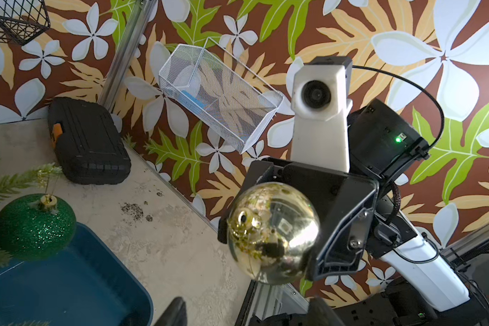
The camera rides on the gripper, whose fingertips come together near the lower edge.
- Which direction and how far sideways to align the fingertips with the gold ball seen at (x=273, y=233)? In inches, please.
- Right 0.5 in
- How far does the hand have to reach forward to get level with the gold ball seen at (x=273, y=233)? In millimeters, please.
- About 34 mm
